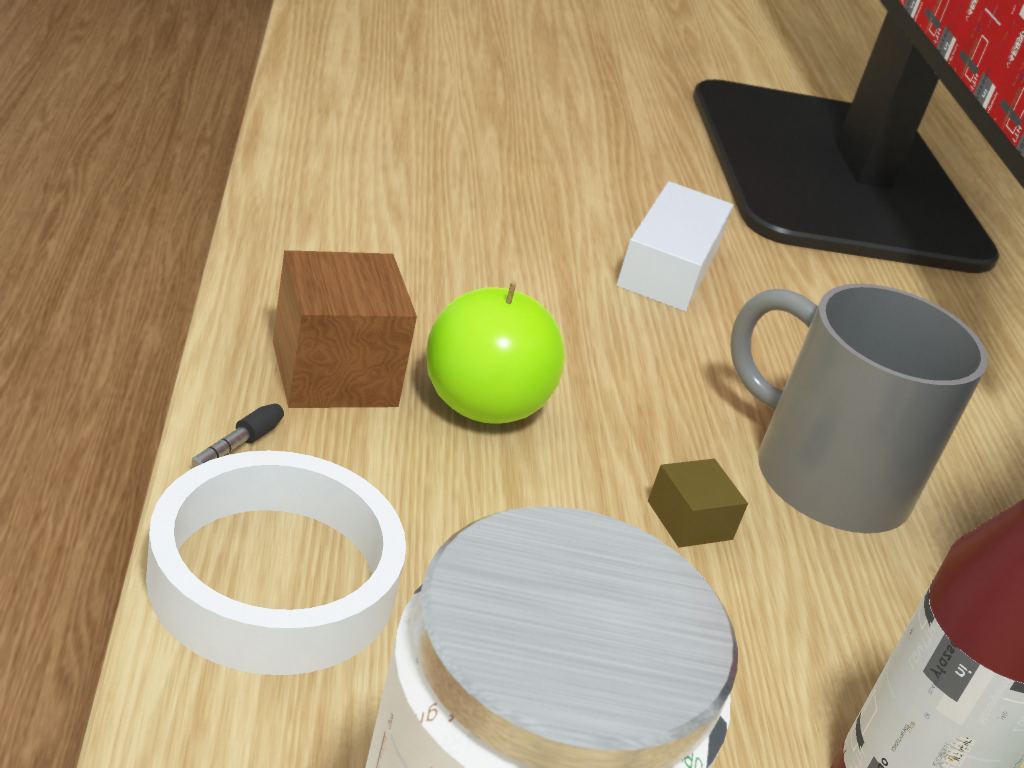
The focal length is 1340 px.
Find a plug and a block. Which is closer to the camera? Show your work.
Plug: at (243, 432), depth ≈ 55.6 cm
Block: at (674, 246), depth ≈ 71.7 cm
Compare the depths: 55.6 < 71.7
Closer: plug
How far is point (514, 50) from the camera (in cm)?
96.8
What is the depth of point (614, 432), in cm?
62.5
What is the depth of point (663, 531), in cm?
57.5
